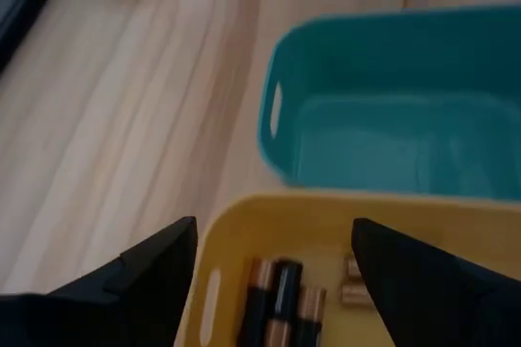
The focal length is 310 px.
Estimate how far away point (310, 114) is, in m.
0.215
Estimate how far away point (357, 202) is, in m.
0.132
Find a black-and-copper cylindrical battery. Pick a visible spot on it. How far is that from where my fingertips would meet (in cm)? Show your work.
Where the fingertips would meet: pixel (274, 231), depth ≈ 11.0 cm
Black-and-copper cylindrical battery: pixel (260, 295), depth ≈ 16.5 cm
Ahead = object depth - fingertip depth = 16.5 - 11.0 = 5.5 cm
Right of the fingertips ≈ -0.2 cm
Down from the fingertips ≈ 4.4 cm
Total distance = √(ahead² + right² + down²) = √(5.5² + (-0.2)² + 4.4²) = 7.0 cm
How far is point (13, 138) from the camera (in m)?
0.285
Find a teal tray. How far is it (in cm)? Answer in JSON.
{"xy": [411, 112], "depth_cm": 20.1}
